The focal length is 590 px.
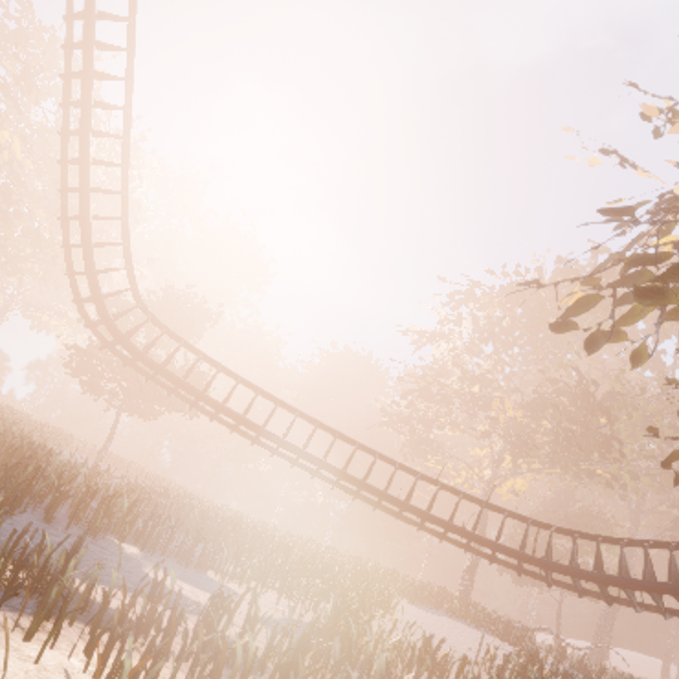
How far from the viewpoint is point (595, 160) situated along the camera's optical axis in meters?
13.1

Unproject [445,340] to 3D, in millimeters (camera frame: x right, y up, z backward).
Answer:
(7382, -380, -43189)

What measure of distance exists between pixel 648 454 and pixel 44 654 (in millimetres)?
39198

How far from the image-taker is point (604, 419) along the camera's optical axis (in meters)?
36.9

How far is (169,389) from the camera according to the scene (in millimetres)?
22719

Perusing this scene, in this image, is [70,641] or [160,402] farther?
[160,402]

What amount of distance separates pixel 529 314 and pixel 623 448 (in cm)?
1048

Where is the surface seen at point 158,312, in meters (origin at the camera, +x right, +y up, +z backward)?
(-10.20, 1.30, -32.33)

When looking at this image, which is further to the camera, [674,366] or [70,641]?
[674,366]

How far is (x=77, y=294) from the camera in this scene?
66.8 feet

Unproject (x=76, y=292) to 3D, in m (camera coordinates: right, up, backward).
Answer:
(-9.39, 1.55, -20.35)

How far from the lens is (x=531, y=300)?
1642 inches

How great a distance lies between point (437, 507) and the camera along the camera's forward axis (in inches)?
2841

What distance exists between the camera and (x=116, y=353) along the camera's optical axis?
2160 cm

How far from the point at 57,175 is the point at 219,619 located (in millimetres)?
32611

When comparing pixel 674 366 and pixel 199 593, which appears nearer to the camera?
pixel 199 593

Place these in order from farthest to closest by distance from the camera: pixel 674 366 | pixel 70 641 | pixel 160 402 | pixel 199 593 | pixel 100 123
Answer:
pixel 674 366, pixel 100 123, pixel 160 402, pixel 199 593, pixel 70 641

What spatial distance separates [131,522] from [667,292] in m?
14.1

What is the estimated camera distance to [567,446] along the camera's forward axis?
1429 inches

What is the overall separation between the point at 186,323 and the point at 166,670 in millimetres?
26697

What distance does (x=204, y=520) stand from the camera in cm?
2417

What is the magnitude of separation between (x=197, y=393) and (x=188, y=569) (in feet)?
24.7

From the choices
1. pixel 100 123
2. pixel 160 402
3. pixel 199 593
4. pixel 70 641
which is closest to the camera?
pixel 70 641
